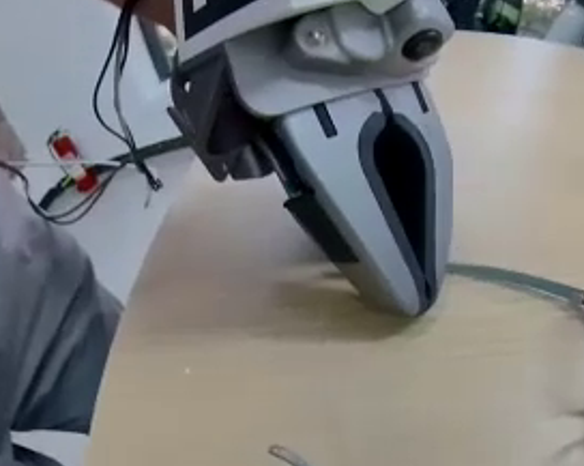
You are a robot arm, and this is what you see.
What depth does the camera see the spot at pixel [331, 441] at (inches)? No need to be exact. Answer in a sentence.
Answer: The spot at pixel [331, 441] appears at a camera distance of 5 in.
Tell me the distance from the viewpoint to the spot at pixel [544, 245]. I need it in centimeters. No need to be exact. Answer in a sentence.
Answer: Measured from the camera, the spot at pixel [544, 245] is 17 cm away.
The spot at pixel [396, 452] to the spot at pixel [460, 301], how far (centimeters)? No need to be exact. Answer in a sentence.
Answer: The estimated distance from the spot at pixel [460, 301] to the spot at pixel [396, 452] is 9 cm.
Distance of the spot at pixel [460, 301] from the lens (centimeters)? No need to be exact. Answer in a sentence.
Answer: The camera is separated from the spot at pixel [460, 301] by 16 cm.
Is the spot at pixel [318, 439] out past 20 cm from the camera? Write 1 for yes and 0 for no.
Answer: 0
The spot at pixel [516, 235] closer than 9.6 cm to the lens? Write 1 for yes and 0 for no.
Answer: 0
